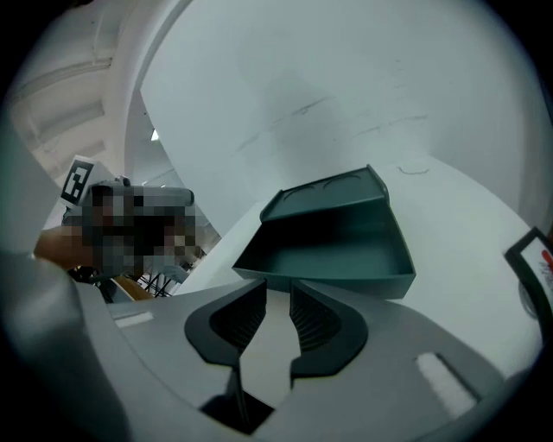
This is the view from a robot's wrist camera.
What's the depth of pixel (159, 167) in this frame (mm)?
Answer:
3302 millimetres
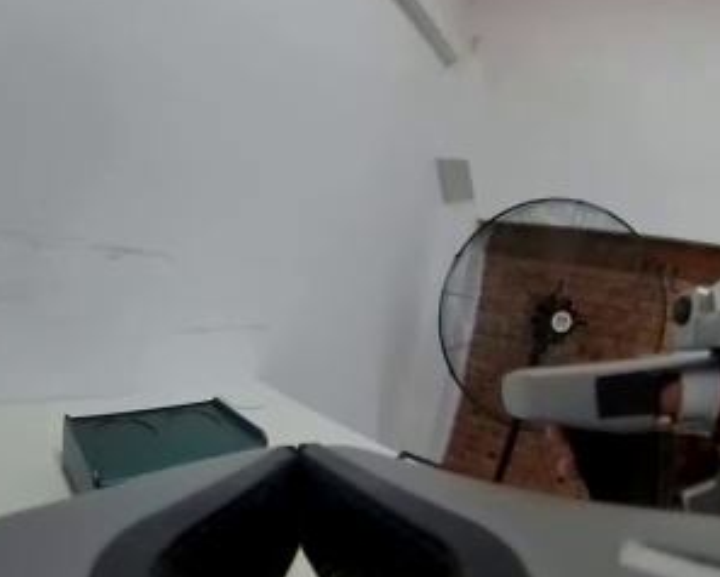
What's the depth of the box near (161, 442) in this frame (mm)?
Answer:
402 millimetres
